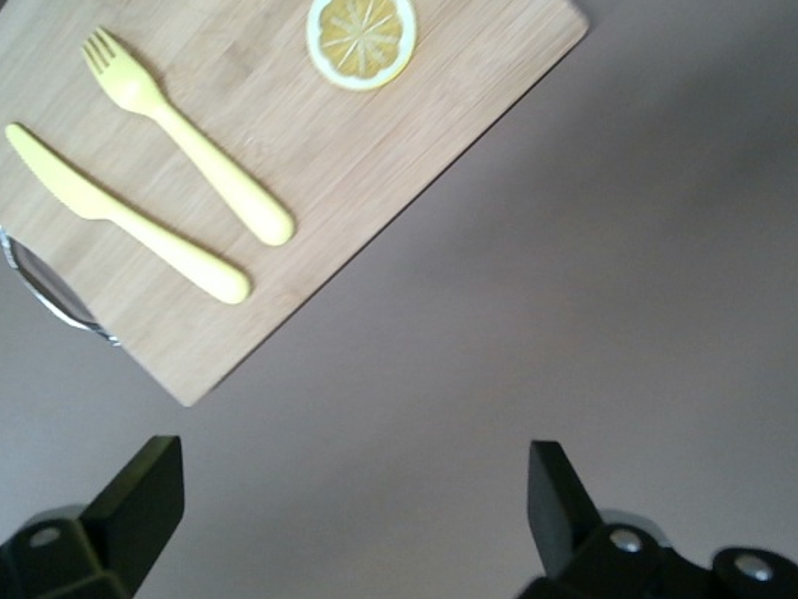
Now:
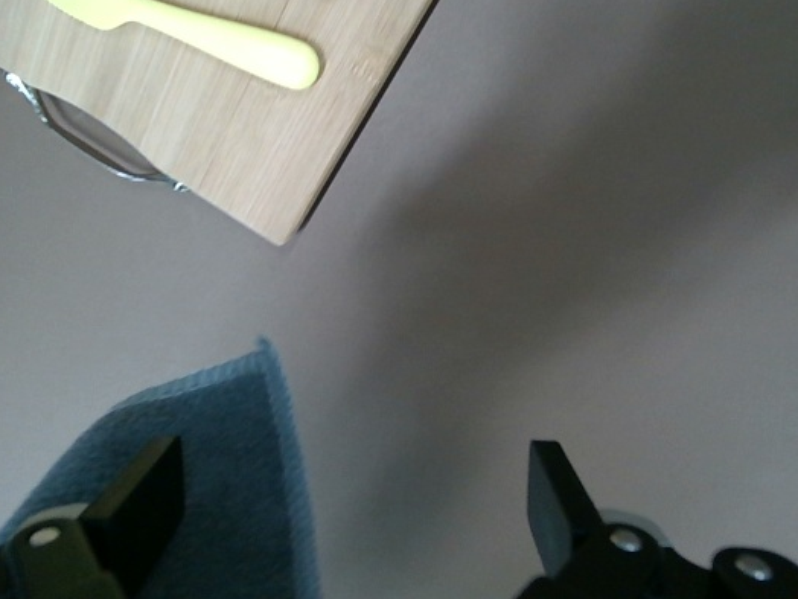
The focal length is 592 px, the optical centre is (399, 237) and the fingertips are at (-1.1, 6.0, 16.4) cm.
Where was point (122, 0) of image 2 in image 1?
[104, 202]
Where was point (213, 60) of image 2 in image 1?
[166, 263]
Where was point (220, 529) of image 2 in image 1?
out of view
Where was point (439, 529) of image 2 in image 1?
out of view
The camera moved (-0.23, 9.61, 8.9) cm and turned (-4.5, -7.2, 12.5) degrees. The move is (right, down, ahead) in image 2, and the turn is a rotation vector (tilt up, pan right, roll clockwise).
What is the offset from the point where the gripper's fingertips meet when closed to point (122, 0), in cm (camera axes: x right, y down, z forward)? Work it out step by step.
Match in image 1: (104, 202)
Lens distortion: small
Without the rotation = (104, 202) rotated by (4.5, 7.2, -12.5) degrees = (185, 212)
Parallax in y = 212 - 0 = 212 px
Pixels from centre = 212 - 237 = -25 px
Depth = (focal length × move down - pixels from centre × move ahead) / parallax = (592 × 9.61 - (-25) × 8.9) / 212 = (5689.12 - (-222.5)) / 212 = 5911.62 / 212 = 27.9 cm
Right of the camera ≈ -13.2 cm
Down from the camera ≈ -11.3 cm
From the fingertips = (right, down, depth) - fingertips = (-13.2, -11.3, 27.9) - (-1.1, 6.0, 16.4) = (-12.1, -17.3, 11.5) cm
Between the fingers? no
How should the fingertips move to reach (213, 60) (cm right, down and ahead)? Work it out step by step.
Match in image 1: (166, 263)
Lens distortion: small
Without the rotation = (166, 263) rotated by (4.5, 7.2, -12.5) degrees = (254, 257)
Parallax in y = 257 - 60 = 197 px
Pixels from centre = 257 - 237 = 20 px
Depth = (focal length × move down - pixels from centre × move ahead) / parallax = (592 × 9.61 - 20 × 8.9) / 197 = (5689.12 - 178) / 197 = 5511.12 / 197 = 28.0 cm
Right of the camera = (x - centre x) × depth / focal length = (213 - 399) × 28.0 / 592 = -8.8 cm
Down from the camera = (y - centre y) × depth / focal length = (60 - 237) × 28.0 / 592 = -8.4 cm
From the fingertips = (right, down, depth) - fingertips = (-8.8, -8.4, 28.0) - (-1.1, 6.0, 16.4) = (-7.7, -14.4, 11.6) cm
Between the fingers? no
